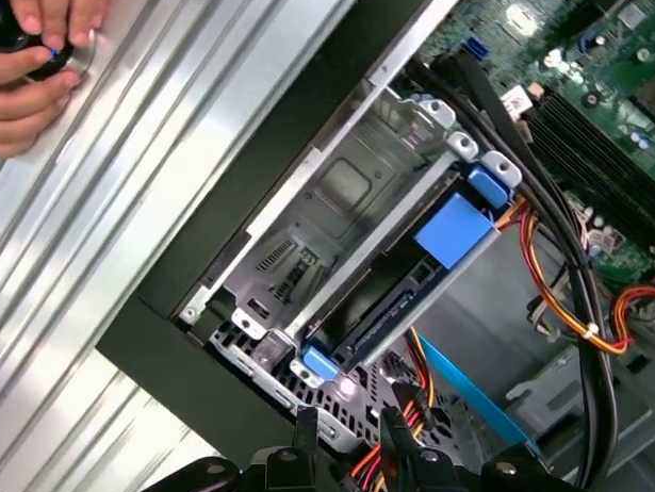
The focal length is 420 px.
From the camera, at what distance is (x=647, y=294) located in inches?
11.09

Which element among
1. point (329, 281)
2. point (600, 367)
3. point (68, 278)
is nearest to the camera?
point (329, 281)

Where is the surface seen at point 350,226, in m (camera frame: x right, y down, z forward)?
(0.019, -0.016, 0.335)

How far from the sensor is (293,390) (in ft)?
0.623

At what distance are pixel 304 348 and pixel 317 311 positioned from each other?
1.9 centimetres

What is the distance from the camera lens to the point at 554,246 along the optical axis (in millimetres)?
316

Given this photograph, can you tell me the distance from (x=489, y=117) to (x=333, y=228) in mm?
147

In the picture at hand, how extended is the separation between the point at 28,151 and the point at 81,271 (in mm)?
110

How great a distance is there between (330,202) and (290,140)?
17.6 cm

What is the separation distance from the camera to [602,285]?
0.311 metres

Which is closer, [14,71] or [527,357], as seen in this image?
[14,71]

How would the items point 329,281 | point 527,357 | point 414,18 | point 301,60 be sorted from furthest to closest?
1. point 527,357
2. point 301,60
3. point 329,281
4. point 414,18

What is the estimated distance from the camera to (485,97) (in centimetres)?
22.9

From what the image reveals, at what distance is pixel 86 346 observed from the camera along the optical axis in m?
0.387

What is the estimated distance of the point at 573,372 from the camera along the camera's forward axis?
0.278 metres

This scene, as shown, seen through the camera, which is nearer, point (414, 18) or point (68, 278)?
point (414, 18)

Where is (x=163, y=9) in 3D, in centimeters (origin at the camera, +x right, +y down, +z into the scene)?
(-12.7, -18.3, 32.2)

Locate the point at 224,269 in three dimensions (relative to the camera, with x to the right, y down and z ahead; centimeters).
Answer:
(-4.4, 1.0, 17.9)

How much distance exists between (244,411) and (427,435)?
0.453 feet

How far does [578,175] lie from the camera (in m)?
0.289

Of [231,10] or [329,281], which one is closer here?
[329,281]

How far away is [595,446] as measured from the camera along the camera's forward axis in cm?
21.9

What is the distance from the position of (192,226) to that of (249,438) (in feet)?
0.320
